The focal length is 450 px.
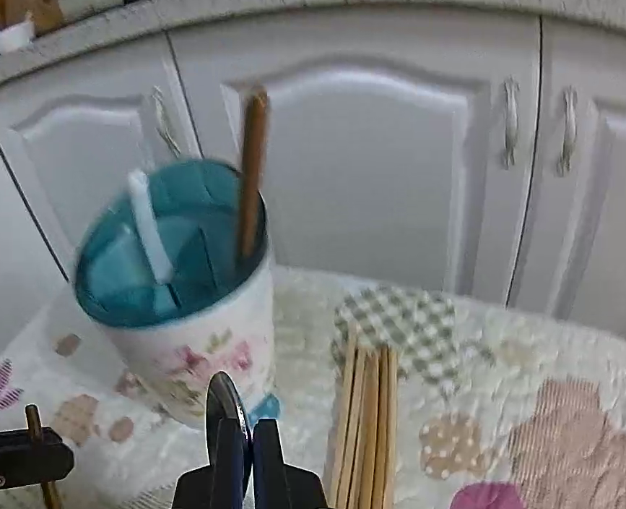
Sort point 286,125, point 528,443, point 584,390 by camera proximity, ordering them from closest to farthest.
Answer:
point 528,443, point 584,390, point 286,125

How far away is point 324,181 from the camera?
59.1 centimetres

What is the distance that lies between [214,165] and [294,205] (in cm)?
35.3

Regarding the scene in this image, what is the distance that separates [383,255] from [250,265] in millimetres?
431

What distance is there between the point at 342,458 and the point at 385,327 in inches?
4.53

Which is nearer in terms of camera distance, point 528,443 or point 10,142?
point 528,443

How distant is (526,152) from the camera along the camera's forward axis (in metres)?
0.48

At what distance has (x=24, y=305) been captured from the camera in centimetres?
79.1

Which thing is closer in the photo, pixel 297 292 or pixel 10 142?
pixel 297 292

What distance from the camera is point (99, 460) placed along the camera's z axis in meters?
0.26

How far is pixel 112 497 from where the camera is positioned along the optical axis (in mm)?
237

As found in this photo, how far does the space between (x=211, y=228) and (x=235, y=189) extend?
37mm

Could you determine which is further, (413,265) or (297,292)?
(413,265)

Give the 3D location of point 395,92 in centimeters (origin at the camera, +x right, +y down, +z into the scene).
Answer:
(9.9, -18.8, 48.9)

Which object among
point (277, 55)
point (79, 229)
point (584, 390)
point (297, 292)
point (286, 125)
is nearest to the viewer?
point (584, 390)

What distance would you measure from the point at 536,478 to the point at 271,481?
223 mm

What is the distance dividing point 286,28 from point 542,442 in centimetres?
47.2

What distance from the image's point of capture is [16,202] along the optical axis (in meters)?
0.75

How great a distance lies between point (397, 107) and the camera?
0.50 m

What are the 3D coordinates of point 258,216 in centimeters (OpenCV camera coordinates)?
(-3.0, -2.1, 24.6)

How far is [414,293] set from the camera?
1.196 ft

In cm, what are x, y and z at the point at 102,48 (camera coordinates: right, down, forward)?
(-27.6, -30.0, 52.8)

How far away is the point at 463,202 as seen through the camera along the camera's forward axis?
1.802ft
